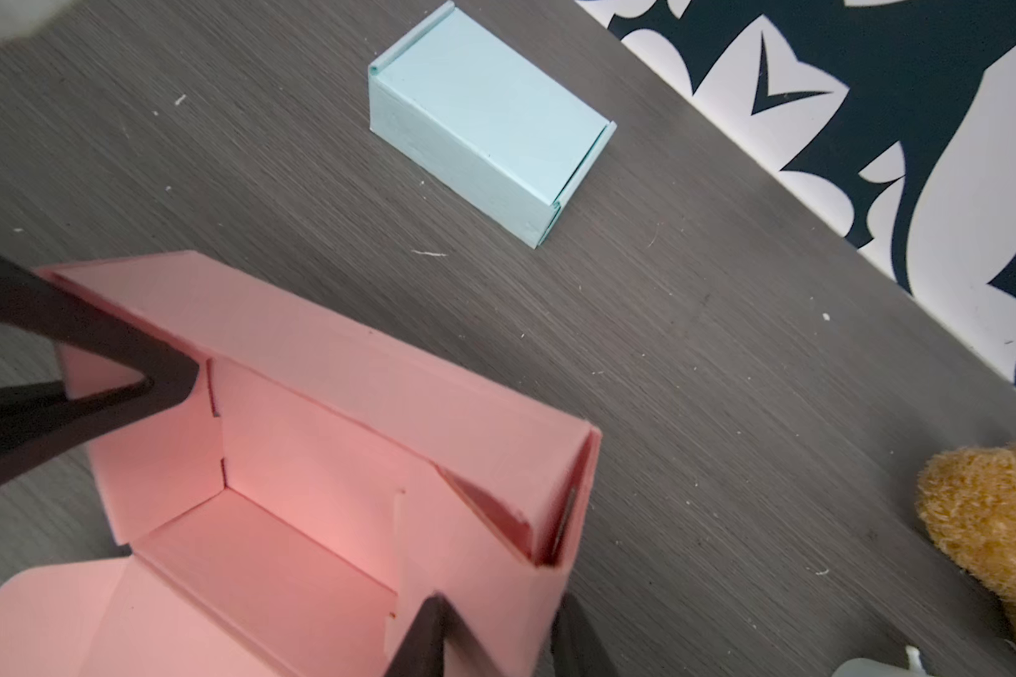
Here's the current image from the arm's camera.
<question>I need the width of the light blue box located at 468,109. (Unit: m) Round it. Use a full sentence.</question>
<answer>Width-wise, the light blue box located at 468,109 comes in at 0.15 m.</answer>
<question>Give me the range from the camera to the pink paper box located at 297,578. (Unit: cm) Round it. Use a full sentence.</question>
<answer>Along the camera's viewing axis, the pink paper box located at 297,578 is 16 cm out.</answer>
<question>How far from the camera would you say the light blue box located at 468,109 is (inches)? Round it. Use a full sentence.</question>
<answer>The light blue box located at 468,109 is at a depth of 11 in.</answer>
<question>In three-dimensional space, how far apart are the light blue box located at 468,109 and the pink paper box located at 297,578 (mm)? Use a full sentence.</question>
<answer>Between the light blue box located at 468,109 and the pink paper box located at 297,578, the distance is 279 mm.</answer>
